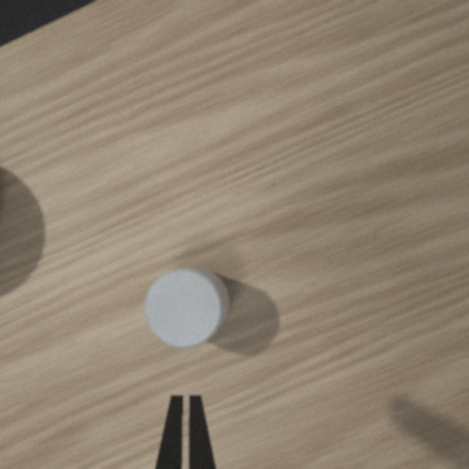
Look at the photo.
(1) What is the two-direction offset between the gripper axis and the surface at <274, 122> (inches)? Just the number. Positive means right and up.
Solution: 1.6, 2.7
(2) would 6 inches of forward travel leave the gripper short of the cylinder at pixel <186, 307>
Solution: no
(3) you're the gripper. is the surface at <170, 222> less than 3 inches from your fingertips?
Solution: no
(4) Along the gripper's pointing direction, how far is the fingertip plane from the surface at <274, 122> (inches)? Just the number.
Solution: 5.6
